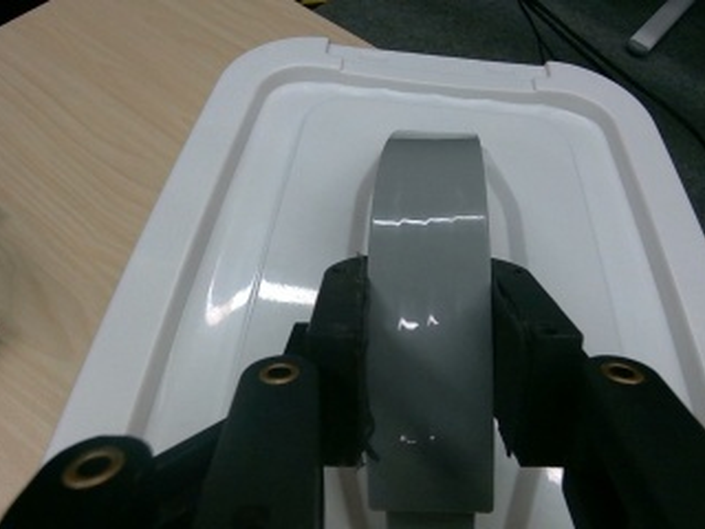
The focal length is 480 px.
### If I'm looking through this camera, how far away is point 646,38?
Looks like 139.3 centimetres.

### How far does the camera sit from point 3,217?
It's 35.7 centimetres away.

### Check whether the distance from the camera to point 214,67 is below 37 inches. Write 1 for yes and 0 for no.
1

